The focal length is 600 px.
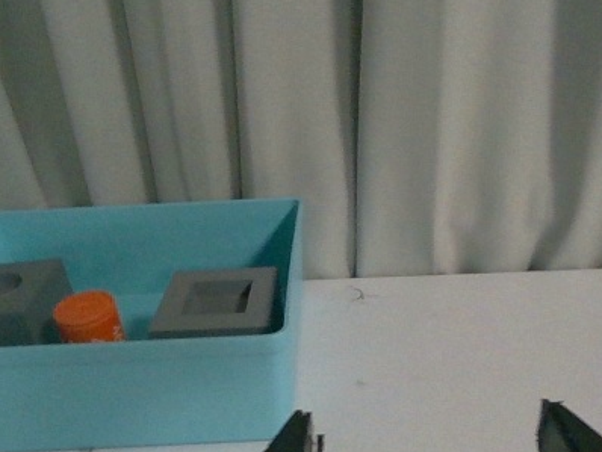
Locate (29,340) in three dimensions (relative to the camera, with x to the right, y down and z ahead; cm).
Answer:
(-21.4, 9.2, 48.7)

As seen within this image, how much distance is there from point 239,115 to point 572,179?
0.333 metres

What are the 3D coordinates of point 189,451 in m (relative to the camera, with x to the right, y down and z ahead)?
(-0.083, 0.169, 0.445)

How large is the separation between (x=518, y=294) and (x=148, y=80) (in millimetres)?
410

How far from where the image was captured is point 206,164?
0.593m

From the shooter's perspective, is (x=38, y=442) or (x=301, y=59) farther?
(x=301, y=59)

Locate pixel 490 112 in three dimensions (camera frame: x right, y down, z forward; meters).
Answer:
(0.178, -0.106, 0.563)

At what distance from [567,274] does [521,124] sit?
180 millimetres

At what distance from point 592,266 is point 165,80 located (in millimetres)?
477

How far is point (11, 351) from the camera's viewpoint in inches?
15.83

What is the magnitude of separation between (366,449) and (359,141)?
286mm

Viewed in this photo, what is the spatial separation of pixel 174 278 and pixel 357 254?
21.4 cm

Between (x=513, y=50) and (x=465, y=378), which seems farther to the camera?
(x=513, y=50)

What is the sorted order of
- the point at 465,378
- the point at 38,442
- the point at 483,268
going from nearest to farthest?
the point at 38,442
the point at 465,378
the point at 483,268

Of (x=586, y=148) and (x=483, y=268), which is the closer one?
(x=586, y=148)

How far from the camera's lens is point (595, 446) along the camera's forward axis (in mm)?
82

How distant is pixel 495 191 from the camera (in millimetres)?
603

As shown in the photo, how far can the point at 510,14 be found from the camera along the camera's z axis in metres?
0.521

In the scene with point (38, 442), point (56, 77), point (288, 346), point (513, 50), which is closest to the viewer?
point (288, 346)

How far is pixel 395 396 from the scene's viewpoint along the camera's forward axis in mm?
480

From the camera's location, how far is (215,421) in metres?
0.433

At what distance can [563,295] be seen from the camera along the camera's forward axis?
1.951 feet

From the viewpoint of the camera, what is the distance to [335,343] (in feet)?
1.805
